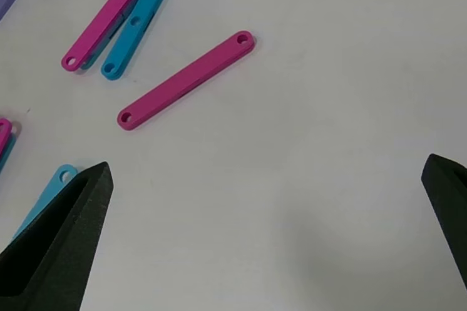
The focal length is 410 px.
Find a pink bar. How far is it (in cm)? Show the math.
Location: (226, 53)
Edge pixels: (119, 124), (252, 36)
Apparent span = √((252 − 119)² + (124 − 36)²) = 159 px
Real span ≈ 12.8 cm
Depth = focal length × real span / apparent span = 410 × 12.8 / 159 = 33.0 cm
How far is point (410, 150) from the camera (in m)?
0.27
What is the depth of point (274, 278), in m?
0.26
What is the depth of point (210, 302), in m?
0.27
